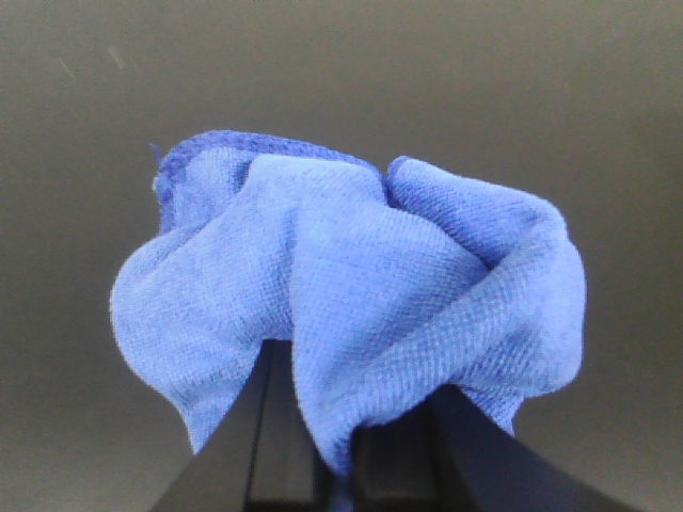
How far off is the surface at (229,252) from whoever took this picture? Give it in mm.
115 millimeters from the camera.

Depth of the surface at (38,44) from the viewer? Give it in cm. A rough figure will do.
Estimated at 46 centimeters.

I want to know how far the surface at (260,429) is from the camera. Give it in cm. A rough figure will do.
The camera is 8 centimeters from the surface at (260,429).

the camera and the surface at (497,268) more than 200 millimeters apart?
no

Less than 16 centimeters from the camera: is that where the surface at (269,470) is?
yes

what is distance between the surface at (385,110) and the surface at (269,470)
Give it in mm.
roughly 391 millimeters

